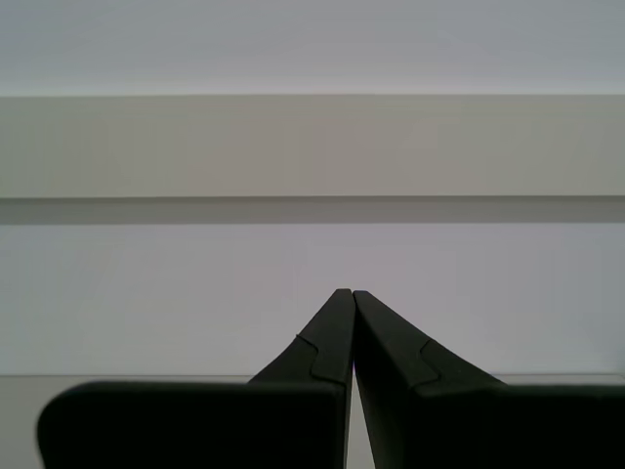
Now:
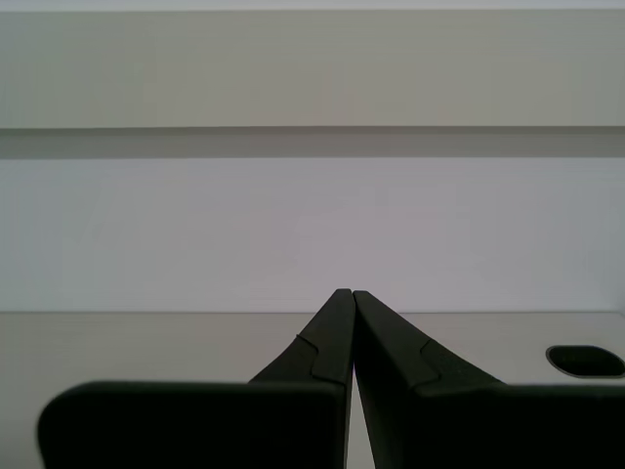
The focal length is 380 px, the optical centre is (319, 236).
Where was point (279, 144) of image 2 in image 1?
[279, 211]
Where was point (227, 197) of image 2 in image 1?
[226, 263]
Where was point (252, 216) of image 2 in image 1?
[251, 280]
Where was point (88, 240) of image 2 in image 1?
[87, 304]
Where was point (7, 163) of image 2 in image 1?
[9, 230]
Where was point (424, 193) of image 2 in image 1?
[423, 258]
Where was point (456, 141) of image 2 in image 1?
[453, 207]
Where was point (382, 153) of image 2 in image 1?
[380, 220]
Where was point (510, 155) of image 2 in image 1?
[507, 221]
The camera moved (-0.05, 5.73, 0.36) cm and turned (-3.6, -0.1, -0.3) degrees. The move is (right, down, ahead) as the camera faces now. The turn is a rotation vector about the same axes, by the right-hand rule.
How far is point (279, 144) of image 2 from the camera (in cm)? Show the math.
In image 1: (279, 211)
Lens distortion: small
Corrected for the turn = (279, 211) rotated by (3.6, 0.1, 0.3) degrees = (280, 187)
Disparity in y = 187 - 144 = 43 px
Pixels from centre = 187 - 236 = -49 px
Depth = (focal length × move down - pixels from centre × move ahead) / disparity = (380 × 5.73 - (-49) × 0.36) / 43 = (2177.4 - (-17.64)) / 43 = 2195.04 / 43 = 51.0 cm
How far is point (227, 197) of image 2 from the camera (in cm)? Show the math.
In image 1: (226, 263)
Lens distortion: small
Corrected for the turn = (226, 263) rotated by (3.6, 0.1, 0.3) degrees = (227, 239)
Disparity in y = 239 - 197 = 42 px
Pixels from centre = 239 - 236 = 3 px
Depth = (focal length × move down - pixels from centre × move ahead) / disparity = (380 × 5.73 - 3 × 0.36) / 42 = (2177.4 - 1.08) / 42 = 2176.32 / 42 = 51.8 cm
